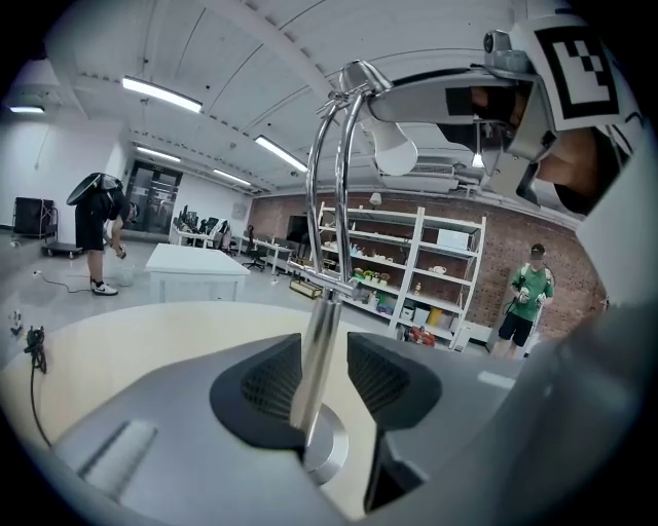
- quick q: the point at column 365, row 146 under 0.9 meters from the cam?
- No
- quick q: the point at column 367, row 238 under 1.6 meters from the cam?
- No
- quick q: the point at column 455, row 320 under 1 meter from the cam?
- No
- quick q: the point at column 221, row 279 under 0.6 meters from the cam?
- No
